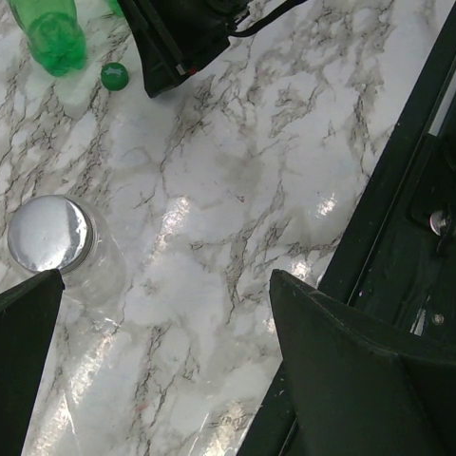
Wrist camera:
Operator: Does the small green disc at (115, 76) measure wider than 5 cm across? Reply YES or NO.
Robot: NO
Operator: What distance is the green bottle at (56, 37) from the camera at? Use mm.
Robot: From the viewpoint of this photo, the green bottle at (56, 37) is 369 mm away.
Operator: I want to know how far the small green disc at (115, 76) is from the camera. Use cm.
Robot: The camera sees the small green disc at (115, 76) at a depth of 40.4 cm.
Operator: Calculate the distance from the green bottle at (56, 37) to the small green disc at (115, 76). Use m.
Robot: distance from the green bottle at (56, 37) to the small green disc at (115, 76) is roughly 0.068 m
